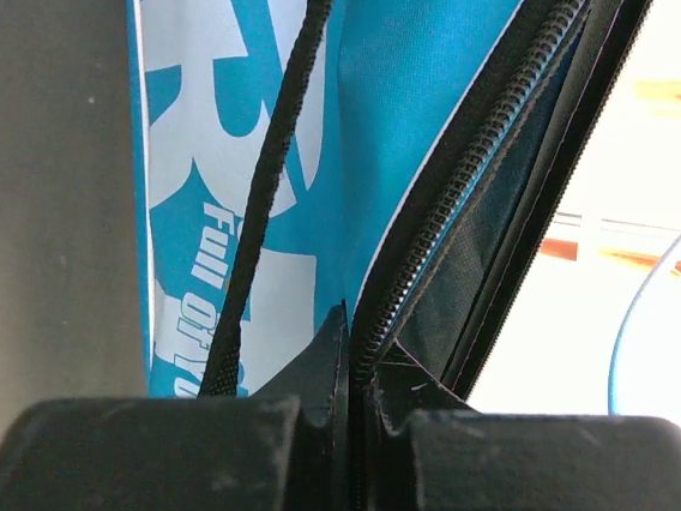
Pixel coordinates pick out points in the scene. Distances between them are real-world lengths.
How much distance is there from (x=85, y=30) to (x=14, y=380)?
0.146 metres

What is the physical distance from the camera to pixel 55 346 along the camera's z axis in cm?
20.6

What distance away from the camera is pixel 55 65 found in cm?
18.5

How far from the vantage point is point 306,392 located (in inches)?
3.22

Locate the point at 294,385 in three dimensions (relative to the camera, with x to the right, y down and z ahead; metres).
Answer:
(-0.008, 0.024, 0.085)

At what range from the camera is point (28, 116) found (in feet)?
0.592

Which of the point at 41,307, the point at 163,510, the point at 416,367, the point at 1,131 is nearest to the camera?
the point at 163,510

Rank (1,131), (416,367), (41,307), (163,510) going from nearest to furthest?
(163,510) → (416,367) → (1,131) → (41,307)

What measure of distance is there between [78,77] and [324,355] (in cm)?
16.8

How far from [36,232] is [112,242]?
0.034 m

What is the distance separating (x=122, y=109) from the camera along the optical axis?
213 mm

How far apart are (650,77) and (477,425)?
430mm

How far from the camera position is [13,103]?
0.176m

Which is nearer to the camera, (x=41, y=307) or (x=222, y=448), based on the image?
(x=222, y=448)

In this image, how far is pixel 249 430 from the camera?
33 millimetres

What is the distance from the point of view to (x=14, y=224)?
184 mm

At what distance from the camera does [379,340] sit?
9.6cm

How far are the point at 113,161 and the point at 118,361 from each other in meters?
0.098

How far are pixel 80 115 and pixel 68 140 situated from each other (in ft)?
0.039

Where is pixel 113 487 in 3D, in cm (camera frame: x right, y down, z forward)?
(-1.5, 1.5, 3.1)

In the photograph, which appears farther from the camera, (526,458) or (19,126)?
(19,126)

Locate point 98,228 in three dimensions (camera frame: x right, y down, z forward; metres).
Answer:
(-0.109, -0.012, 0.214)

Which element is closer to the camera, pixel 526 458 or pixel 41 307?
pixel 526 458
